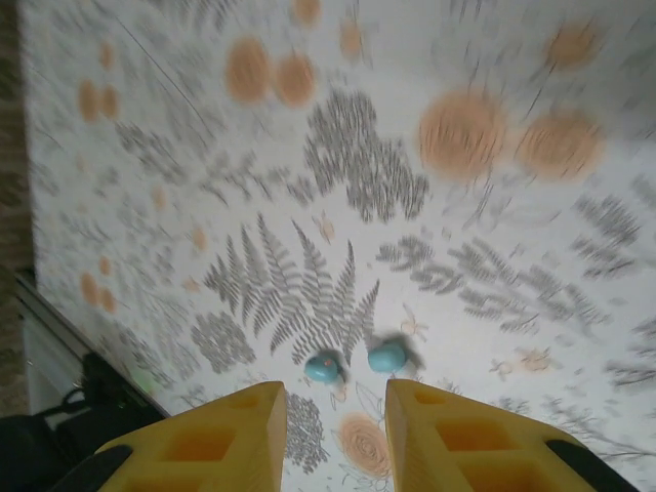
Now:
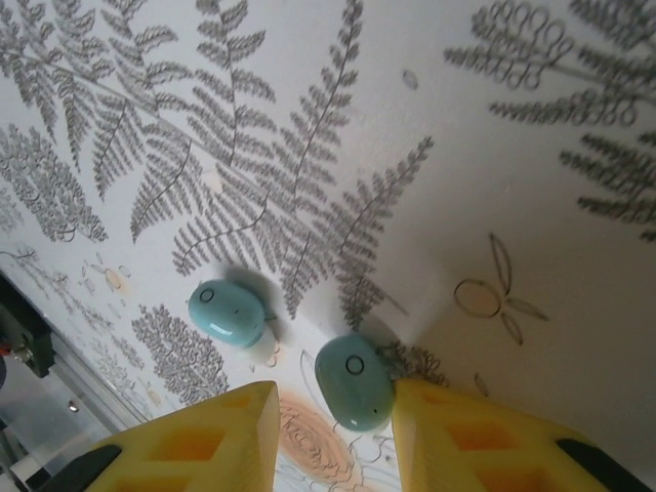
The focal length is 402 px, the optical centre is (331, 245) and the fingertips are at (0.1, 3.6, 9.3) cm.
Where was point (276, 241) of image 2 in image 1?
[338, 331]
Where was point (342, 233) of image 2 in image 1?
[361, 319]
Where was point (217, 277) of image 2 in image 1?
[315, 355]
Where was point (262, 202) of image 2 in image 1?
[331, 316]
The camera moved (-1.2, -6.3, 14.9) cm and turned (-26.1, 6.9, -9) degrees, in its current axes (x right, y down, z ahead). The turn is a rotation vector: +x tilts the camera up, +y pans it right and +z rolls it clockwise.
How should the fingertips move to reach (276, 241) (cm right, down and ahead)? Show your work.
In image 1: (338, 331)
Lens distortion: small
Corrected for the turn = (338, 331) rotated by (26.1, -6.9, 9) degrees = (290, 141)
Parallax in y = 141 − 241 = -100 px
Pixels from centre = 141 − 245 = -104 px
Depth = (focal length × move down − pixels from centre × move ahead) / parallax = (402 × (-6.3) − (-104) × 14.9) / (-100) = (-2532.6 − (-1549.6)) / (-100) = -983 / (-100) = 9.8 cm
Right of the camera = (x − centre x) × depth / focal length = (276 − 331) × 9.8 / 402 = -1.3 cm
Down from the camera = (y − centre y) × depth / focal length = (241 − 245) × 9.8 / 402 = -0.1 cm
From the fingertips = (right, down, depth) − fingertips = (-1.3, -0.1, 9.8) − (0.1, 3.6, 9.3) = (-1.4, -3.7, 0.5) cm
Between the fingers? no
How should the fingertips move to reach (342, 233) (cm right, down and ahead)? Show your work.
In image 1: (361, 319)
Lens distortion: small
Corrected for the turn = (361, 319) rotated by (26.1, -6.9, 9) degrees = (315, 133)
Parallax in y = 133 − 233 = -100 px
Pixels from centre = 133 − 245 = -112 px
Depth = (focal length × move down − pixels from centre × move ahead) / parallax = (402 × (-6.3) − (-112) × 14.9) / (-100) = (-2532.6 − (-1668.8)) / (-100) = -863.8 / (-100) = 8.6 cm
Right of the camera = (x − centre x) × depth / focal length = (342 − 331) × 8.6 / 402 = 0.2 cm
Down from the camera = (y − centre y) × depth / focal length = (233 − 245) × 8.6 / 402 = -0.3 cm
From the fingertips = (right, down, depth) − fingertips = (0.2, -0.3, 8.6) − (0.1, 3.6, 9.3) = (0.1, -3.9, -0.7) cm
Between the fingers? no
